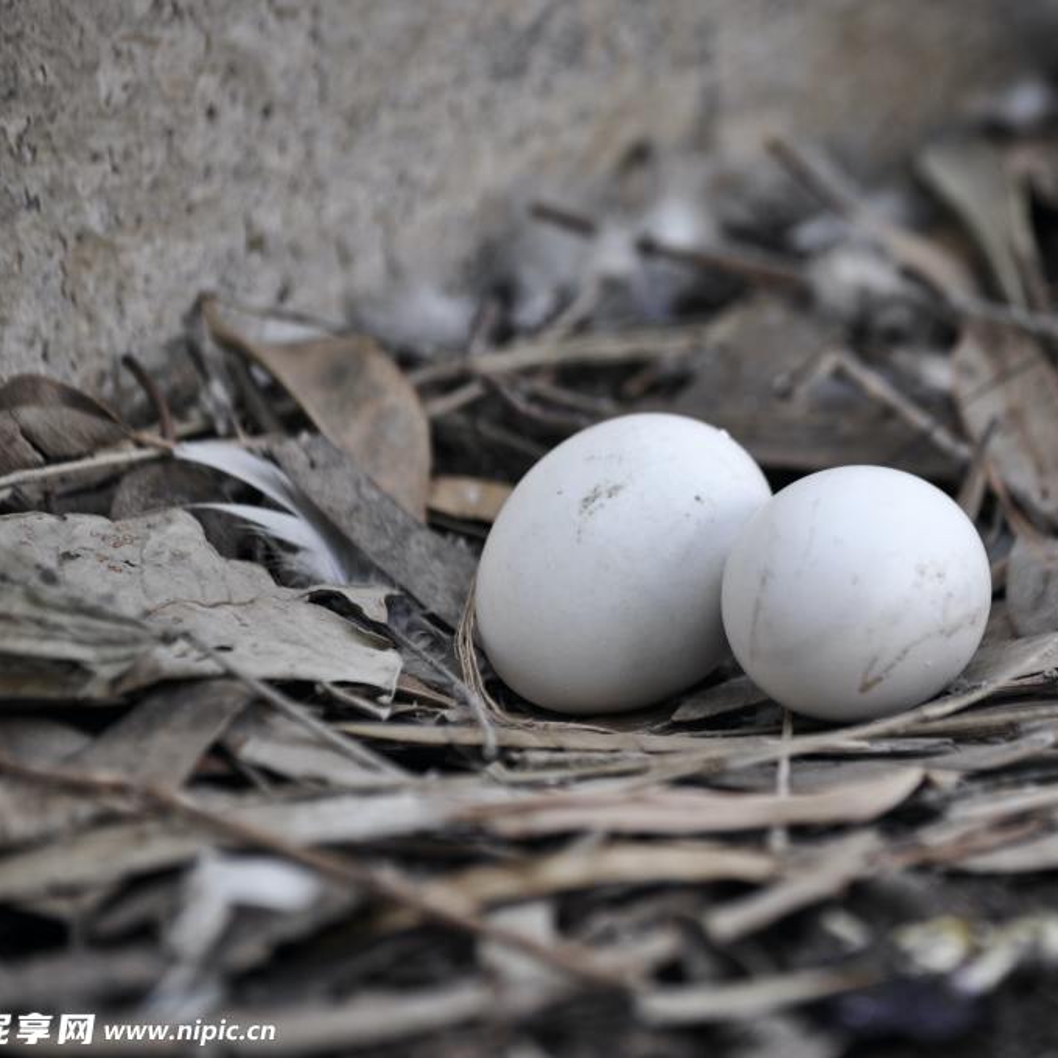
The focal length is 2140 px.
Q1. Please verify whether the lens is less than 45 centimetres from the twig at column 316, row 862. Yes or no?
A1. Yes

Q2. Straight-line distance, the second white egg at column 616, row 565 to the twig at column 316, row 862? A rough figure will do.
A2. ~6 centimetres

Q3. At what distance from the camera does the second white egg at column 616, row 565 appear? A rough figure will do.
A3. ~24 centimetres

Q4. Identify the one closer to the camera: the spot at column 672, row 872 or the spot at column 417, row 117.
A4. The spot at column 672, row 872

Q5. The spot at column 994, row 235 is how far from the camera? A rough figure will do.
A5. ~36 centimetres

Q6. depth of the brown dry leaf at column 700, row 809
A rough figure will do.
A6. ~21 centimetres

